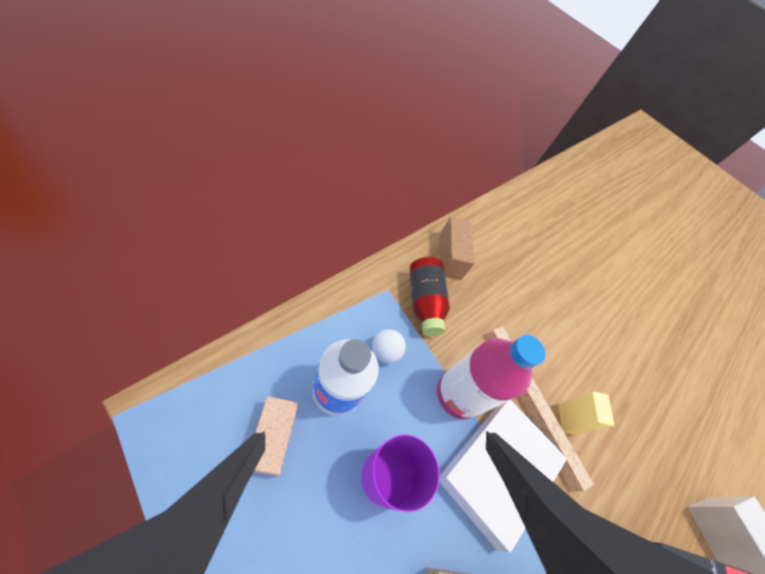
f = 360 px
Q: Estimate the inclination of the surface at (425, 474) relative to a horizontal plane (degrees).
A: 87°
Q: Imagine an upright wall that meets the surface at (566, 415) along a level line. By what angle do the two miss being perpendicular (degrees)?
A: 90°
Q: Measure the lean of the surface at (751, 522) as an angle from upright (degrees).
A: 89°
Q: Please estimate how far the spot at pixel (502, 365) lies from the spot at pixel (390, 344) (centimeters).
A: 13.8 cm
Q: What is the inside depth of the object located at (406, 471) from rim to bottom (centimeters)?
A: 6.8 cm
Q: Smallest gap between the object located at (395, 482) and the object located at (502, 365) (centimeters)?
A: 7.5 cm
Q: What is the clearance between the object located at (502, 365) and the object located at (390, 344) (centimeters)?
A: 6.0 cm
